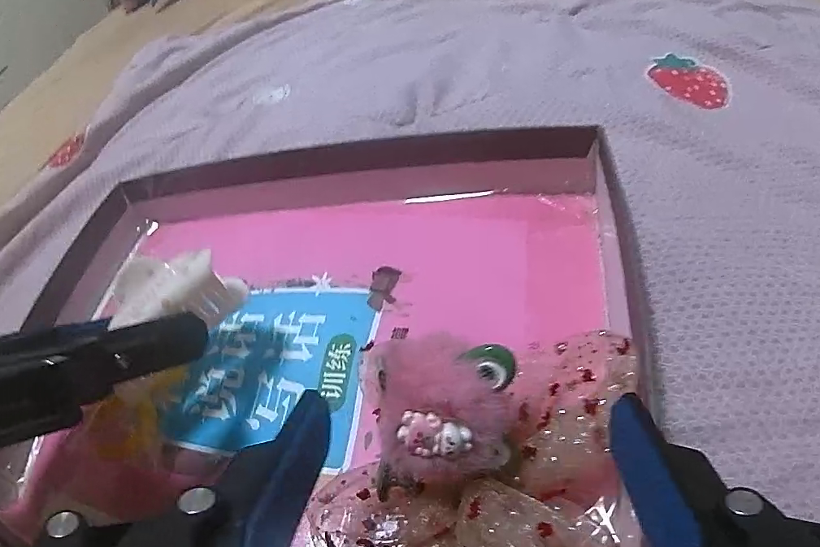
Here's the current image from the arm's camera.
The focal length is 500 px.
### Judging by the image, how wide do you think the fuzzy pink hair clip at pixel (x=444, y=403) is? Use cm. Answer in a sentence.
I'd put it at 3.5 cm.

